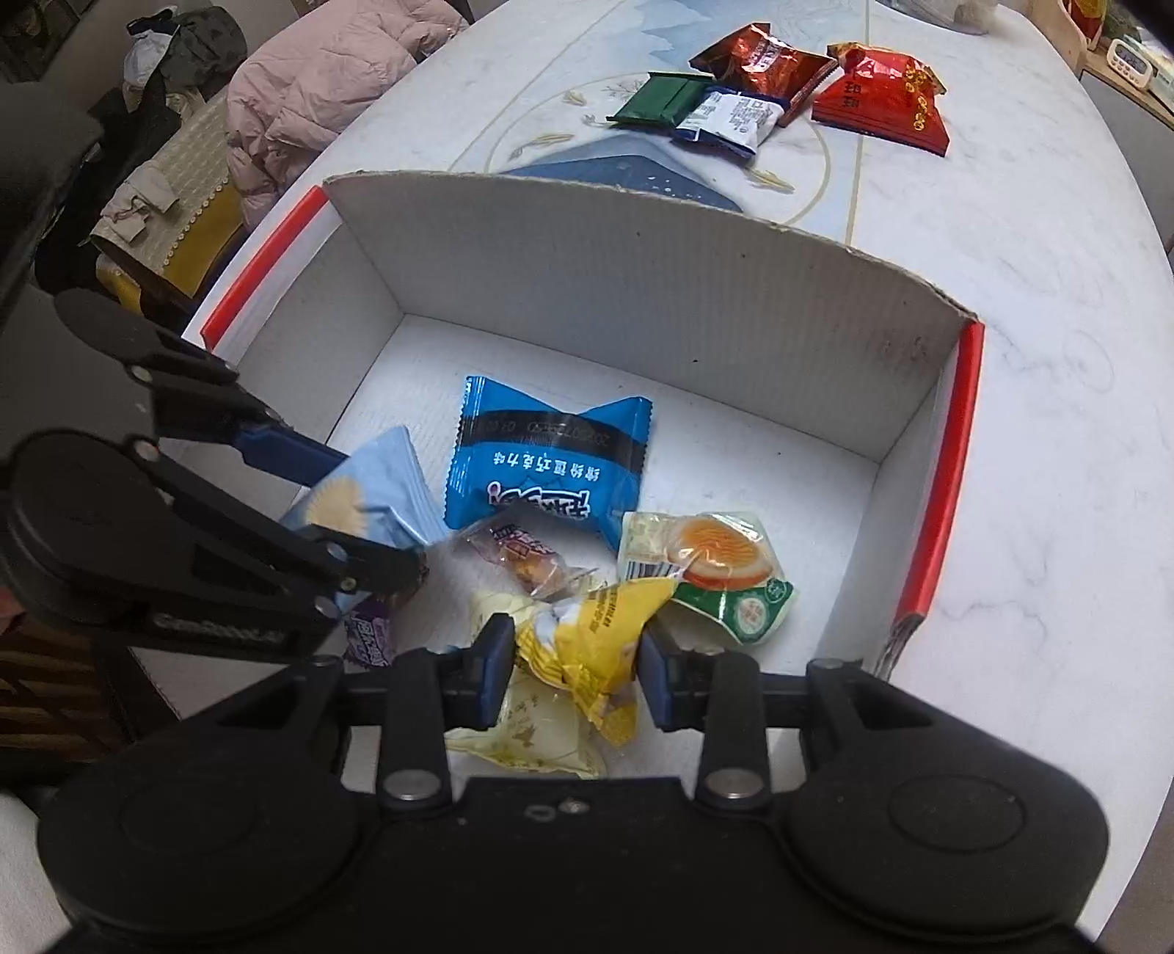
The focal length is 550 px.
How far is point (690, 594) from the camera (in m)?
0.186
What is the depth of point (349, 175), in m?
0.203
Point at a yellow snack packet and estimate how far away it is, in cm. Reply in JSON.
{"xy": [577, 643], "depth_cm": 13.3}
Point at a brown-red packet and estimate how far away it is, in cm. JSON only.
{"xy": [752, 61], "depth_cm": 29.9}
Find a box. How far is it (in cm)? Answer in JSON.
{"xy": [808, 379], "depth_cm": 19.6}
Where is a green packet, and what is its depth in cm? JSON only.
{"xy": [723, 561], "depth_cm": 18.6}
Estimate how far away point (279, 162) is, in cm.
86.0
